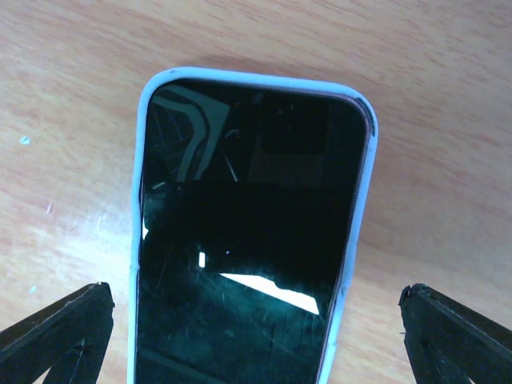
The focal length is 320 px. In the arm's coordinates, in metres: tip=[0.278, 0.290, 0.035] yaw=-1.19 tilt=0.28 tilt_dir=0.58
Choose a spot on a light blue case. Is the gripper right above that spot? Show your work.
Light blue case: at (302, 86)
Going straight down, the gripper lands at: (258, 278)
Offset right in the picture ≈ 0.014 m
Offset up in the picture ≈ 0.064 m
Picture right, in the arm's axes = (cos(yaw), sin(yaw)) = (cos(-1.19), sin(-1.19)) = (0.372, -0.928)
Picture up, in the arm's axes = (-sin(yaw), cos(yaw)) = (0.928, 0.372)
Move = offset right · picture right + offset up · picture up = 0.014 · (0.372, -0.928) + 0.064 · (0.928, 0.372) = (0.065, 0.011) m
Goal = tip + move = (0.278, 0.290) + (0.065, 0.011) = (0.343, 0.301) m
Length of the move = √(0.065² + 0.011²) = 0.066 m
Lined up (within 0.02 m)? 0.066 ≥ 0.02, so no
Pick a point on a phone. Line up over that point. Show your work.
Phone: at (254, 163)
Going straight down, the gripper lands at: (258, 278)
Offset right in the picture ≈ -0.001 m
Offset up in the picture ≈ 0.040 m
Picture right, in the arm's axes = (cos(yaw), sin(yaw)) = (cos(-1.19), sin(-1.19)) = (0.372, -0.928)
Picture up, in the arm's axes = (-sin(yaw), cos(yaw)) = (0.928, 0.372)
Move = offset right · picture right + offset up · picture up = -0.001 · (0.372, -0.928) + 0.040 · (0.928, 0.372) = (0.037, 0.016) m
Goal = tip + move = (0.278, 0.290) + (0.037, 0.016) = (0.315, 0.306) m
Length of the move = √(0.037² + 0.016²) = 0.040 m
Lined up to begin with (within 0.02 m)? 0.040 ≥ 0.02, so no
